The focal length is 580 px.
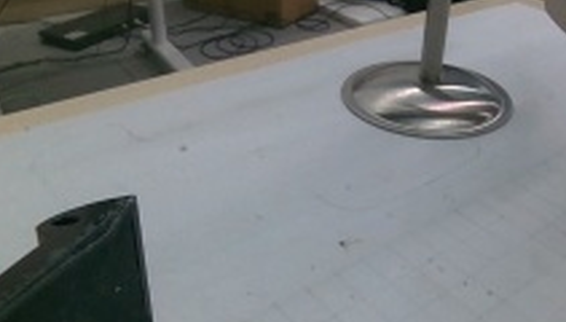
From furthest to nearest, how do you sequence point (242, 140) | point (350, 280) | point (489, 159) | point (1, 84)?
point (1, 84)
point (242, 140)
point (489, 159)
point (350, 280)

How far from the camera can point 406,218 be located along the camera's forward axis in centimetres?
36.5

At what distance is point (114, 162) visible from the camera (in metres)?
0.429

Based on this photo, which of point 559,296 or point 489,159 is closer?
point 559,296

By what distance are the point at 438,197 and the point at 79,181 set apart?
0.789 feet

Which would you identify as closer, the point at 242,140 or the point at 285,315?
the point at 285,315

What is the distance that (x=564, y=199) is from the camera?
376mm

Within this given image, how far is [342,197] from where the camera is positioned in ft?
1.266

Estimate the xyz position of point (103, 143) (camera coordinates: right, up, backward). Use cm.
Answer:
(-13.0, 1.2, -45.3)

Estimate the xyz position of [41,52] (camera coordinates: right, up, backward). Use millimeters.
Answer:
(-859, 389, -2267)

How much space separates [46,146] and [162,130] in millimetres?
81

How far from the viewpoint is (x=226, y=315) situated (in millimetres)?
302

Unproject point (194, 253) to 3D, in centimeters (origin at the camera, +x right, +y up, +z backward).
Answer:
(-5.0, -5.4, -34.4)

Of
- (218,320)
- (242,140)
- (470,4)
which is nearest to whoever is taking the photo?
(218,320)

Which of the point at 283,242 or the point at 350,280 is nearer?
the point at 350,280

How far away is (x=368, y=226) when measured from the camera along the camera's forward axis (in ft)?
1.179

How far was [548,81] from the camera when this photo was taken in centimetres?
53.9

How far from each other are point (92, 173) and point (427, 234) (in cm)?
23.0

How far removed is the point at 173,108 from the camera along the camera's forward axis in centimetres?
49.9

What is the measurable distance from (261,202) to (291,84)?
7.02 inches

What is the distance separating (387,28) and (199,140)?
0.307 meters

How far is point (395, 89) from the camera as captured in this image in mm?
511

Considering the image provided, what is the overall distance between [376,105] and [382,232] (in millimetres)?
164
